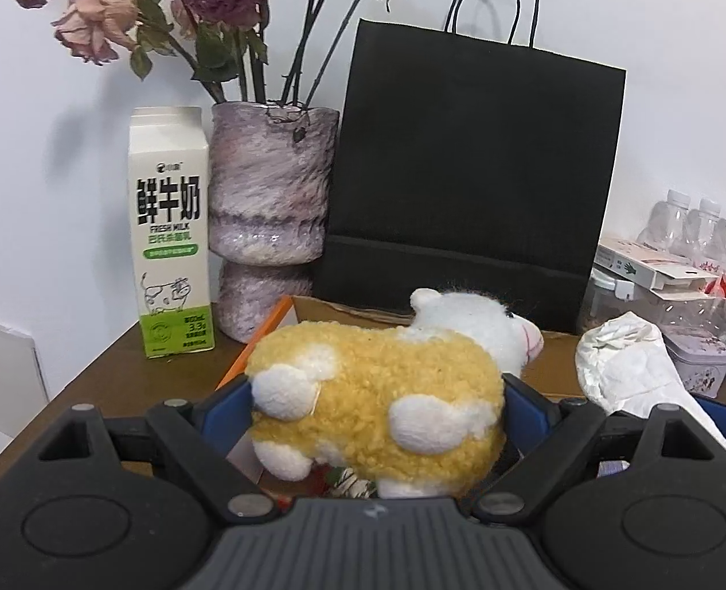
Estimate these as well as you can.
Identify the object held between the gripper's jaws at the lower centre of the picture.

It is a yellow and white plush animal toy.

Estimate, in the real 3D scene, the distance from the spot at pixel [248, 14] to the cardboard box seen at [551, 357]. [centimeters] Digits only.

39.5

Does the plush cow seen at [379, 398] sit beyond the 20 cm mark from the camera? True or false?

False.

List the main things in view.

In view are a milk carton, a vase of flowers, a black paper bag, a yellow and white plush toy, an open box, a crumpled white item, some clear plastic bottles and a black gripper.

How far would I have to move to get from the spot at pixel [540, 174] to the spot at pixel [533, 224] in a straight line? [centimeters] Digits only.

4.5

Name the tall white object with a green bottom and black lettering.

a carton of fresh milk

